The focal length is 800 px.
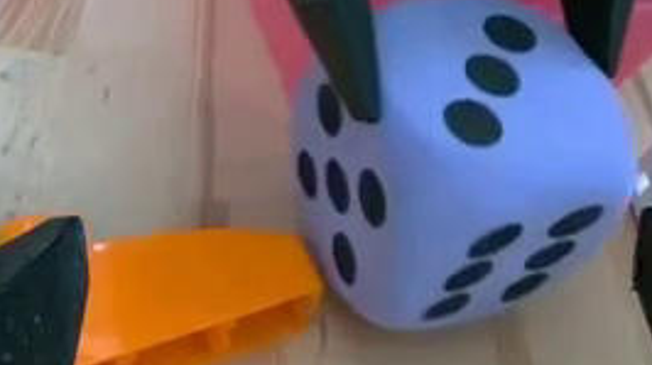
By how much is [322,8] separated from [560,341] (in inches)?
6.39

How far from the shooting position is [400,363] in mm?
278

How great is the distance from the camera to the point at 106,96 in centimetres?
31.5

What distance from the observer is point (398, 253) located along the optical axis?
8.96 inches

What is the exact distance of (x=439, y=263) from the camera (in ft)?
0.74

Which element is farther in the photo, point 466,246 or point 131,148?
point 131,148

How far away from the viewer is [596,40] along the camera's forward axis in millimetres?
245

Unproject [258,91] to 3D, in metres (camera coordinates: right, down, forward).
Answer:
(-0.029, -0.038, 0.335)

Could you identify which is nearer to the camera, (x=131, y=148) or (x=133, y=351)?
(x=133, y=351)

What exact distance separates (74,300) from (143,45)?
0.820 feet

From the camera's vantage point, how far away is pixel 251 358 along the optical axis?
0.874 feet

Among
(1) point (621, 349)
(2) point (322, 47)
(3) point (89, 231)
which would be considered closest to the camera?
(2) point (322, 47)

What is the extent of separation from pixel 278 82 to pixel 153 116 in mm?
57

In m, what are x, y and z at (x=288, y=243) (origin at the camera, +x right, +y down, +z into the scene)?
(-0.012, 0.019, 0.260)

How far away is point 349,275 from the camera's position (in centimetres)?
25.4

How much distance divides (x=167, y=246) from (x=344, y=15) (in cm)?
9.4

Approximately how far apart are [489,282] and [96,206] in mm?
138

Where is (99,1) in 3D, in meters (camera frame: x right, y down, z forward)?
(-0.100, -0.080, 0.346)

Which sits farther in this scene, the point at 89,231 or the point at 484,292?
the point at 89,231

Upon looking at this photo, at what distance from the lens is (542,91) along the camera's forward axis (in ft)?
0.76

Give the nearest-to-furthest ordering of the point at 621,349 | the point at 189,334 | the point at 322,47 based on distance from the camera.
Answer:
the point at 322,47, the point at 189,334, the point at 621,349

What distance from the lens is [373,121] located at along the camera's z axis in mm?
219

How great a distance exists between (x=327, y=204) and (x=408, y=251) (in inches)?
1.57
